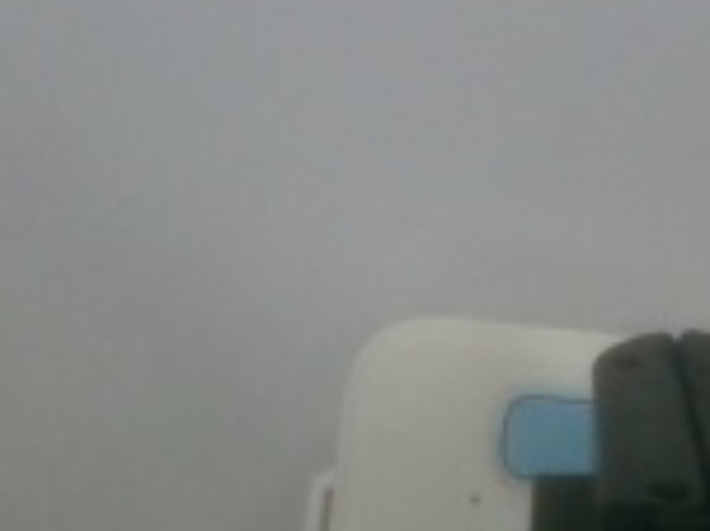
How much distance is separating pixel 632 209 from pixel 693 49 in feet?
0.099

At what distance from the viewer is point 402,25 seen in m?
0.184

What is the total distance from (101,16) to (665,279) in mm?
108

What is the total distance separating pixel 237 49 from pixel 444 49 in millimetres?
36

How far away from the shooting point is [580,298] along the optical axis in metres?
0.171

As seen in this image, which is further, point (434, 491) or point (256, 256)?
point (256, 256)

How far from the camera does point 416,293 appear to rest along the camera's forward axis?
177mm

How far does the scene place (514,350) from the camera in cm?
14.3

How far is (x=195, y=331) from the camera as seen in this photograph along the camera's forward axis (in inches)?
7.24

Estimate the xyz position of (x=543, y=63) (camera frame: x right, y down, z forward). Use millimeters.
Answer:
(33, -35, 178)

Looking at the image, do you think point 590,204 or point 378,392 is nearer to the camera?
point 378,392

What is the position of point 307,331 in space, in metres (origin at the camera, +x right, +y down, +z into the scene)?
(-0.007, 0.011, 0.180)

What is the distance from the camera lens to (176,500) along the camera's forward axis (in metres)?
0.180

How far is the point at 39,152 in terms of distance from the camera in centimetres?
19.4

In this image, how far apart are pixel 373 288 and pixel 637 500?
0.103 m

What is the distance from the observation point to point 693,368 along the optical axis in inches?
4.05

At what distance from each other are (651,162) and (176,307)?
3.34 inches

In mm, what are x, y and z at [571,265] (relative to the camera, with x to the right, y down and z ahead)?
(37, 0, 172)

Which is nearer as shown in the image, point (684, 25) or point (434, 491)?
point (434, 491)

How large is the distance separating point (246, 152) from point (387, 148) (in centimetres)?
2.4

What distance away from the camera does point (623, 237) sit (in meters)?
0.170
